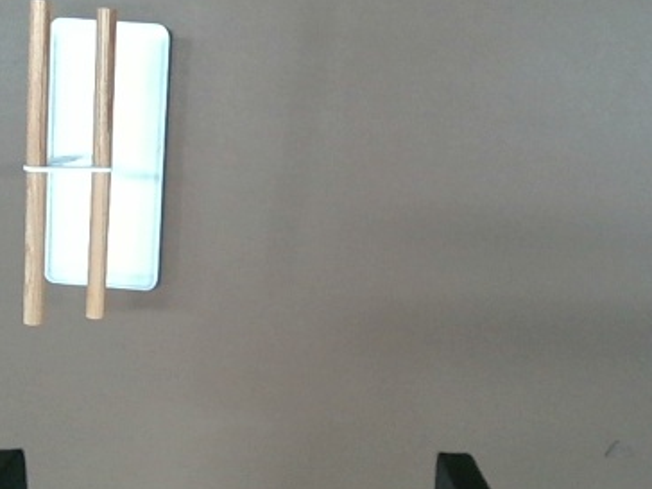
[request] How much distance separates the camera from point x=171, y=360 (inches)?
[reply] 26 inches
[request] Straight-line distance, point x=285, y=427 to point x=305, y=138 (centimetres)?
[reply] 28 centimetres
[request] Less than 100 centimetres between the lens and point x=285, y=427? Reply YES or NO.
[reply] YES
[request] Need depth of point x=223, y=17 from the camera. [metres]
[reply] 0.61 metres
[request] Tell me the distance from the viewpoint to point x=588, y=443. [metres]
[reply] 0.69 metres
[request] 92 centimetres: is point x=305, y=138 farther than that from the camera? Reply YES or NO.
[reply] NO
